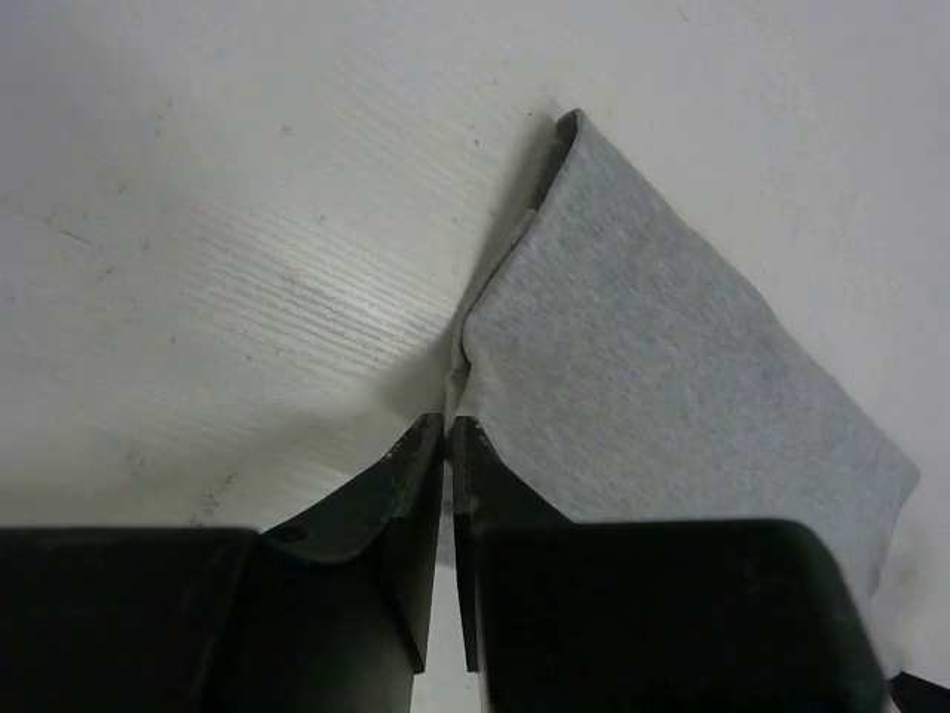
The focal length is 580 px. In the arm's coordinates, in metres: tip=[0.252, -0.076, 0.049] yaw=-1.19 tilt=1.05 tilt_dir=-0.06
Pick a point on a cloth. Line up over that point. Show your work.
Cloth: pixel (639, 385)
Spot straight below the gripper: (372, 419)
Error right in the picture ≈ 0.126 m
Error up in the picture ≈ 0.009 m
Picture right, in the arm's axes = (cos(yaw), sin(yaw)) = (cos(-1.19), sin(-1.19)) = (0.372, -0.928)
Picture up, in the arm's axes = (-sin(yaw), cos(yaw)) = (0.928, 0.372)
Move = error right × picture right + error up × picture up = 0.126 × (0.372, -0.928) + 0.009 × (0.928, 0.372) = (0.055, -0.114) m
Target = tip + move = (0.252, -0.076) + (0.055, -0.114) = (0.307, -0.190) m
Distance to move = √(0.055² + (-0.114)²) = 0.127 m
Already lined up (within 0.02 m)? 0.127 ≥ 0.02, so no
